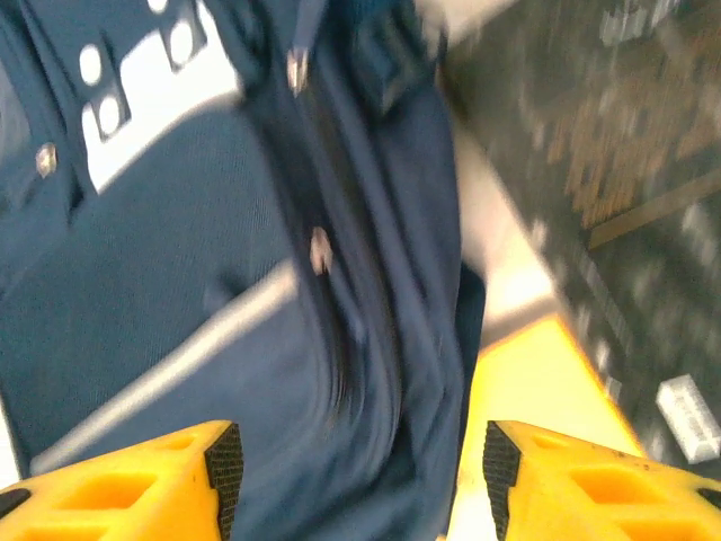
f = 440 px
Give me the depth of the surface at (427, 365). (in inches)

6.9in.

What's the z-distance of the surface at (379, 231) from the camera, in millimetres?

174mm.

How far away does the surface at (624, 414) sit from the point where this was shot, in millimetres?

172mm.

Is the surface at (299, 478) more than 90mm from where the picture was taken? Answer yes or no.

Yes.

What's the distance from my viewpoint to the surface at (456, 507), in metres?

0.217m.

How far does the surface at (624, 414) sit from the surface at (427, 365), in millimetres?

80mm.

